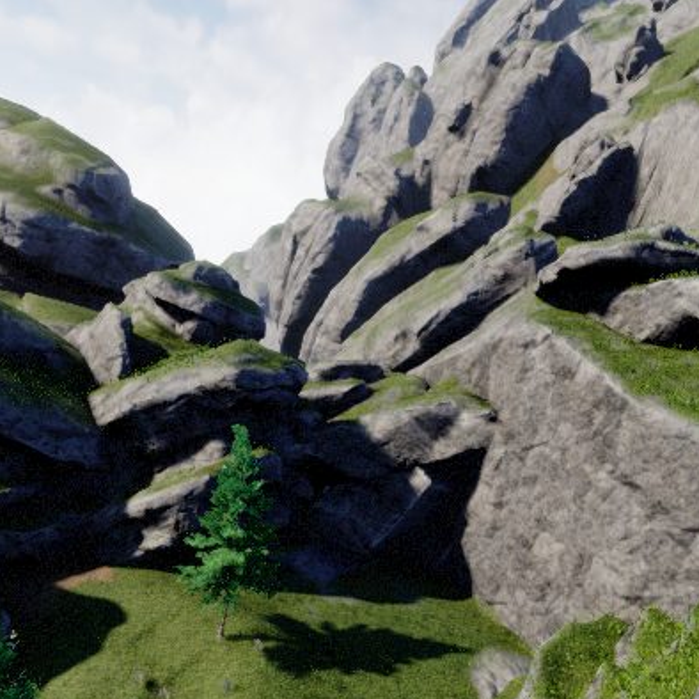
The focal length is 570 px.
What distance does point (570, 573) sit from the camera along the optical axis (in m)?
27.6

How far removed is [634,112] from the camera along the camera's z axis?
69798 millimetres

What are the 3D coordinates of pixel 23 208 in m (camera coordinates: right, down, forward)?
(-27.32, -11.46, 52.63)

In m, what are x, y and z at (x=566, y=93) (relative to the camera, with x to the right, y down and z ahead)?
(27.66, -31.71, 74.34)

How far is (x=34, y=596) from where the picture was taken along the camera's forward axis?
29692 mm

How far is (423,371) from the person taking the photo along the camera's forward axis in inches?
1710

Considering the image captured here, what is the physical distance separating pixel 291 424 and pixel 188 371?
21.9 feet

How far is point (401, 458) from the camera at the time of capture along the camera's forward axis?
1430 inches

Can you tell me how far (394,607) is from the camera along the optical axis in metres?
32.2

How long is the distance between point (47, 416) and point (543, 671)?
93.0 ft

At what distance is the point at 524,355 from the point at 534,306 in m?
5.24

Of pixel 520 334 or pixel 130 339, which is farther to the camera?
pixel 130 339

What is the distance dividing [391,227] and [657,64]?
4021cm

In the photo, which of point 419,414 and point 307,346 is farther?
point 307,346

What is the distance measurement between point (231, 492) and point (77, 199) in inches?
1663

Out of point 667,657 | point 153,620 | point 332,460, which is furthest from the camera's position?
point 332,460

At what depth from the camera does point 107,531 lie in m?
33.7

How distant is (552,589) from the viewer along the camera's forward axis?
2889 cm

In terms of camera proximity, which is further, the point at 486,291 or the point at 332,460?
the point at 486,291

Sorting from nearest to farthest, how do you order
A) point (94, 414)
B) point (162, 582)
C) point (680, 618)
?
1. point (680, 618)
2. point (162, 582)
3. point (94, 414)

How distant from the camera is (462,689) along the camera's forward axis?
2564 centimetres

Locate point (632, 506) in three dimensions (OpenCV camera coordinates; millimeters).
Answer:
(13134, 7283, 24591)

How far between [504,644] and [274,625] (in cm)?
1313
